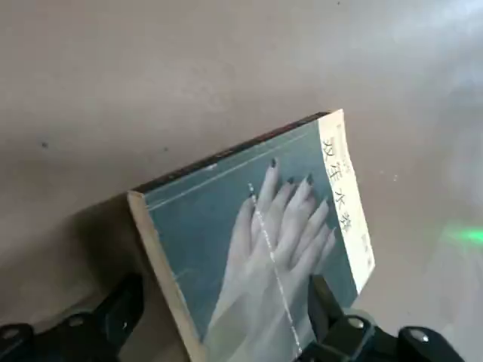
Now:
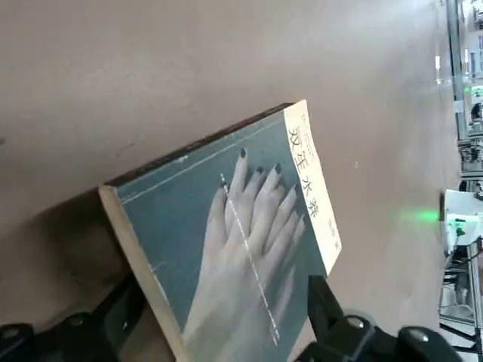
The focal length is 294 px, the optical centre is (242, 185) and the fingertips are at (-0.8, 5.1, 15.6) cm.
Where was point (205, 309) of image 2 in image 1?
[226, 319]
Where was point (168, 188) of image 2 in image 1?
[196, 196]
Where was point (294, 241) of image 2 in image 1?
[323, 256]
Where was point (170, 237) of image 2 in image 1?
[195, 246]
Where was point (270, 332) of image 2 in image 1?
[293, 349]
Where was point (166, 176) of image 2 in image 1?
[194, 183]
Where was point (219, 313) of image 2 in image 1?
[240, 324]
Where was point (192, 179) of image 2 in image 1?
[221, 187]
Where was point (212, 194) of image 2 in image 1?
[239, 203]
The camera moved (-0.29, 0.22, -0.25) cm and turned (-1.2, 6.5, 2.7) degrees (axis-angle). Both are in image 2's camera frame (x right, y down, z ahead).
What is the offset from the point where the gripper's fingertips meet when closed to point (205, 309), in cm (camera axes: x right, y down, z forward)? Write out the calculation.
In image 1: (226, 319)
Lens distortion: small
Without the rotation = (226, 319) rotated by (1.2, -6.5, -2.7) degrees = (199, 315)
Parallax in x = 199 - 205 = -6 px, too small to triangulate
Estimated depth ≈ 15.0 cm
Right of the camera = (x - centre x) * depth / focal length = (205 - 242) * 15.0 / 294 = -1.9 cm
Down from the camera = (y - centre y) * depth / focal length = (309 - 185) * 15.0 / 294 = 6.3 cm
From the fingertips = (right, down, depth) - fingertips = (-1.9, 6.3, 15.0) - (-0.8, 5.1, 15.6) = (-1.1, 1.2, -0.6) cm
Between the fingers? maybe
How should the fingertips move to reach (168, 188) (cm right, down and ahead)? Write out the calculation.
In image 1: (196, 196)
Lens distortion: small
Without the rotation = (196, 196) rotated by (1.2, -6.5, -2.7) degrees = (162, 193)
Parallax in x = 162 - 168 = -6 px, too small to triangulate
Estimated depth ≈ 13.9 cm
Right of the camera = (x - centre x) * depth / focal length = (168 - 242) * 13.9 / 294 = -3.5 cm
Down from the camera = (y - centre y) * depth / focal length = (188 - 185) * 13.9 / 294 = 0.1 cm
From the fingertips = (right, down, depth) - fingertips = (-3.5, 0.1, 13.9) - (-0.8, 5.1, 15.6) = (-2.7, -5.0, -1.7) cm
Between the fingers? no
